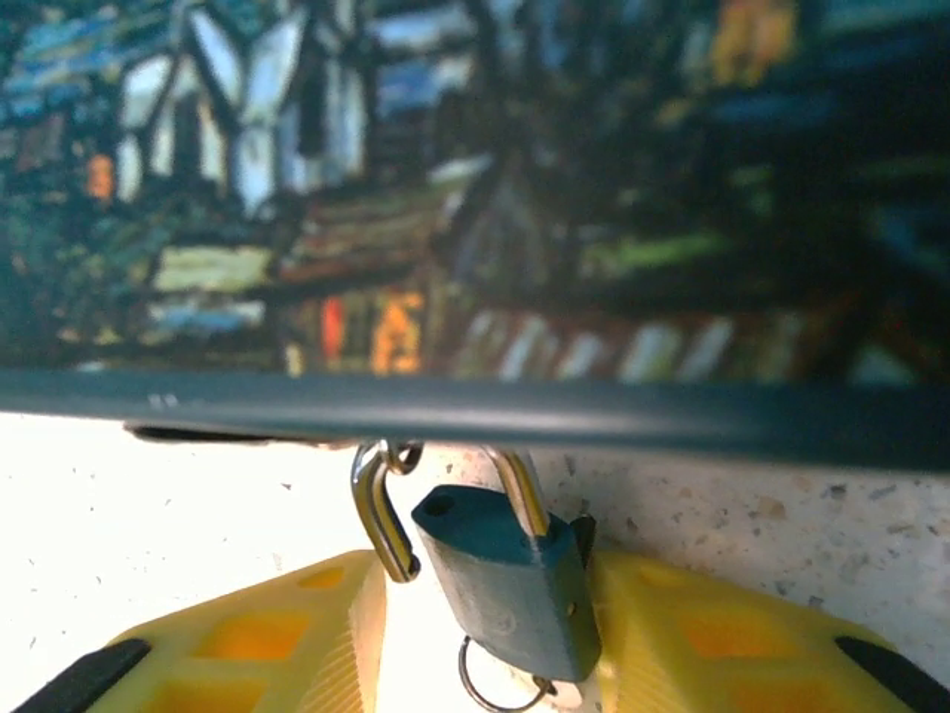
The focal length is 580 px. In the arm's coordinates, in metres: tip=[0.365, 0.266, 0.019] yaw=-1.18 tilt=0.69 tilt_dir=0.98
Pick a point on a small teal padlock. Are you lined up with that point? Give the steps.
Small teal padlock: pixel (506, 572)
Spot straight below the gripper: (485, 578)
Error right in the picture ≈ 0.010 m
Error up in the picture ≈ 0.006 m
Picture right, in the arm's axes = (cos(yaw), sin(yaw)) = (cos(-1.18), sin(-1.18)) = (0.381, -0.925)
Picture up, in the arm's axes = (-sin(yaw), cos(yaw)) = (0.925, 0.381)
Move = error right × picture right + error up × picture up = 0.010 × (0.381, -0.925) + 0.006 × (0.925, 0.381) = (0.009, -0.007) m
New position = tip + move = (0.365, 0.266) + (0.009, -0.007) = (0.374, 0.259) m
Distance to move = √(0.009² + (-0.007)²) = 0.011 m
Lined up (within 0.02 m)? 0.011 < 0.02, so yes
